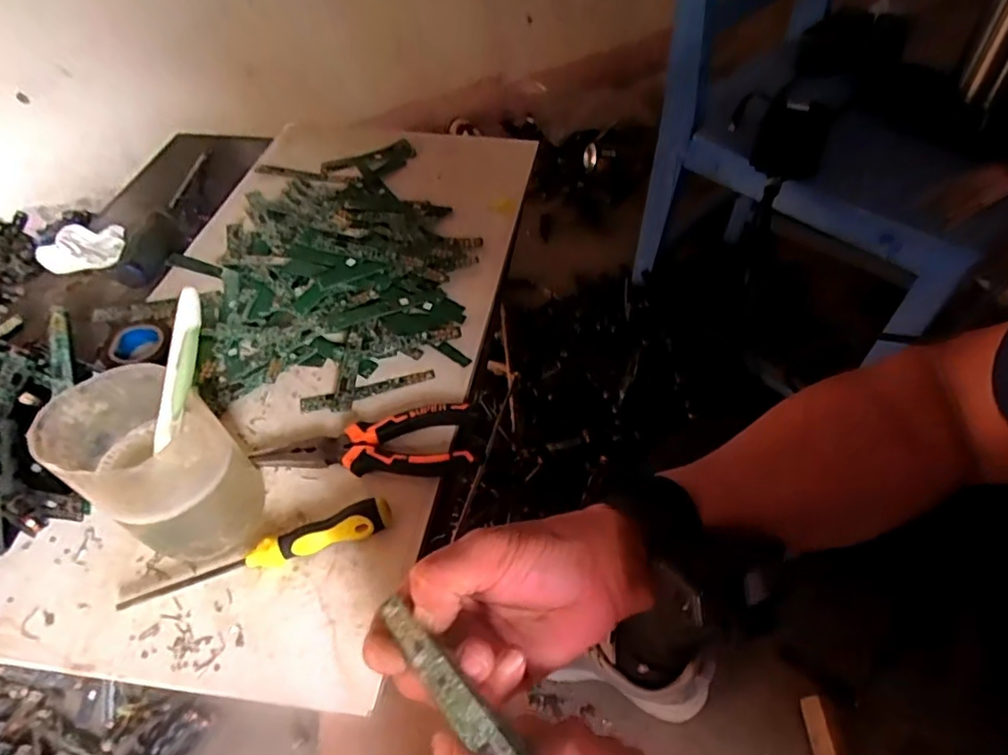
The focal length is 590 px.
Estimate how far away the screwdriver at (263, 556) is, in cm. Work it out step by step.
Opposite edges: (121, 610), (389, 508)
Actual span across the view ≈ 17.8 cm
Span in pixels = √((389 − 121)² + (610 − 508)²) = 287 px
Depth = focal length × actual span / span in pixels = 590 × 17.8 / 287 = 36.6 cm
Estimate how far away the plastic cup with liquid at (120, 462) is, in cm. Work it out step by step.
Opposite edges: (69, 388), (258, 540)
Actual span across the view ≈ 14.4 cm
Span in pixels = √((258 − 69)² + (540 − 388)²) = 243 px
Depth = focal length × actual span / span in pixels = 590 × 14.4 / 243 = 35.0 cm
